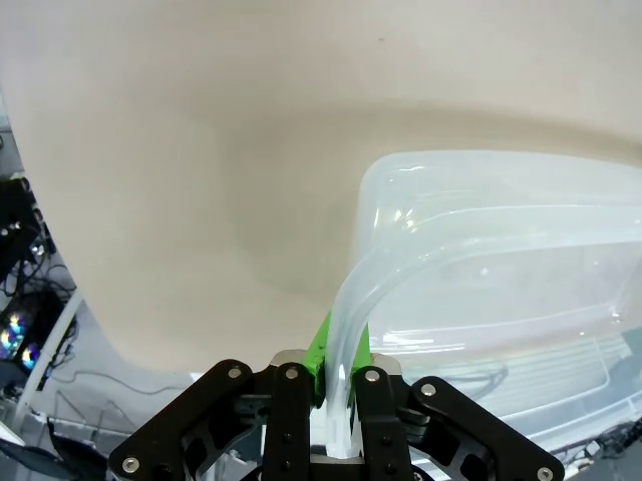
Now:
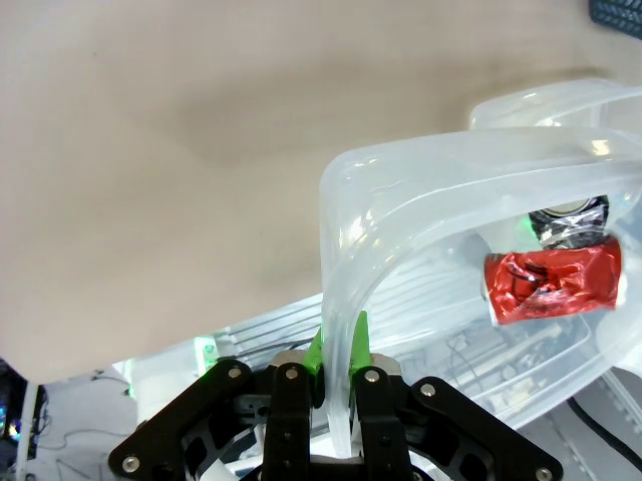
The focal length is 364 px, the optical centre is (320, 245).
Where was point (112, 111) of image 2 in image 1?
[555, 34]
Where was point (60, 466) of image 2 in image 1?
[59, 398]
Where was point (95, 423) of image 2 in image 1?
[115, 371]
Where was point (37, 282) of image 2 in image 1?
[253, 231]
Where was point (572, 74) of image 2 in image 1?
out of view
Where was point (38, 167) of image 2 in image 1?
[396, 39]
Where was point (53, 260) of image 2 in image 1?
[314, 206]
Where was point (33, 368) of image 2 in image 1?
[145, 348]
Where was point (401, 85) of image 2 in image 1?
out of view
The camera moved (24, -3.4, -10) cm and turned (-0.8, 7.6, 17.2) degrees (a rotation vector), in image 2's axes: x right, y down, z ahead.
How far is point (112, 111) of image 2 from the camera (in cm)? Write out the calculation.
Same point in image 1: (555, 34)
Lens distortion: too large to triangulate
Depth ~ 25.4 cm
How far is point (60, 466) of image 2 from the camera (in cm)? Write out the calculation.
Same point in image 1: (59, 398)
Lens distortion: too large to triangulate
Depth ~ 196.8 cm
